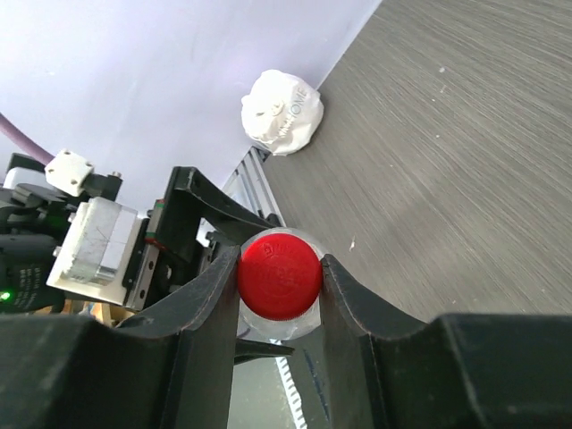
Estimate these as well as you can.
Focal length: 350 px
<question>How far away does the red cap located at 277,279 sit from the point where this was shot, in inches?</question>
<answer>4.8 in.</answer>
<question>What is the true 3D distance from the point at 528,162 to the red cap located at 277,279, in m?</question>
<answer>0.357 m.</answer>
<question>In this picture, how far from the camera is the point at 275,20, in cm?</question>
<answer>63.7 cm.</answer>
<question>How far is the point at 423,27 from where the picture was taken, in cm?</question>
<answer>51.3 cm.</answer>
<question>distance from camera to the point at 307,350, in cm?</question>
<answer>52.8 cm.</answer>
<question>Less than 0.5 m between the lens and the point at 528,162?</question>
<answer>Yes.</answer>
